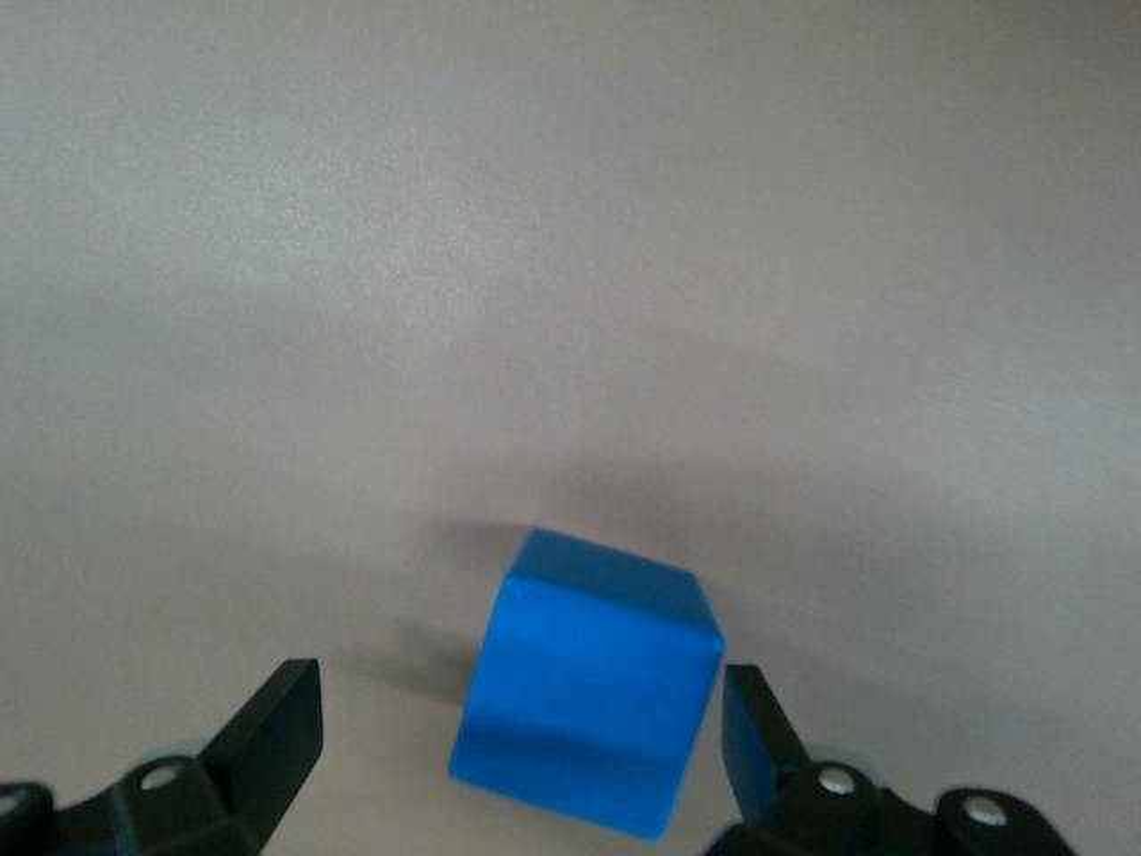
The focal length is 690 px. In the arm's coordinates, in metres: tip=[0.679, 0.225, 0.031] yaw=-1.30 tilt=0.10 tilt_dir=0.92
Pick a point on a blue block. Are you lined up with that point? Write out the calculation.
Blue block: at (585, 682)
Going straight down, the gripper lands at: (529, 681)
Error right in the picture ≈ 0.014 m
Error up in the picture ≈ 0.008 m
Picture right, in the arm's axes = (cos(yaw), sin(yaw)) = (cos(-1.30), sin(-1.30)) = (0.267, -0.964)
Picture up, in the arm's axes = (-sin(yaw), cos(yaw)) = (0.964, 0.267)
Move = error right × picture right + error up × picture up = 0.014 × (0.267, -0.964) + 0.008 × (0.964, 0.267) = (0.011, -0.011) m
Goal = tip + move = (0.679, 0.225) + (0.011, -0.011) = (0.690, 0.214) m
Length of the move = √(0.011² + (-0.011)²) = 0.016 m
Lined up (within 0.02 m)? 0.016 < 0.02, so yes
